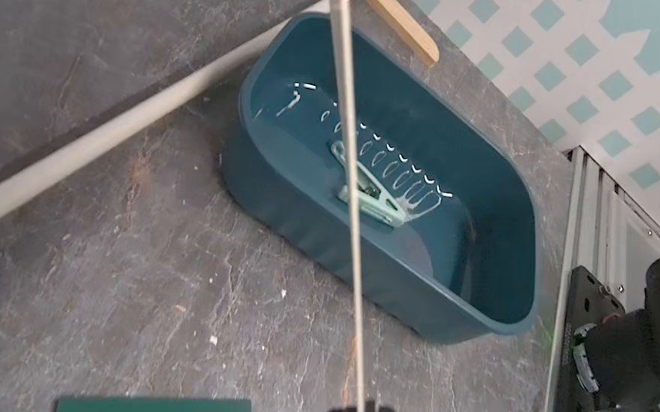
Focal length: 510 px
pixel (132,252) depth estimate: 28.7 cm.
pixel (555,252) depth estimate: 51.4 cm.
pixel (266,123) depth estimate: 37.1 cm.
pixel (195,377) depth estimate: 27.6 cm.
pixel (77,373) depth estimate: 25.0 cm.
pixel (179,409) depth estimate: 26.4 cm.
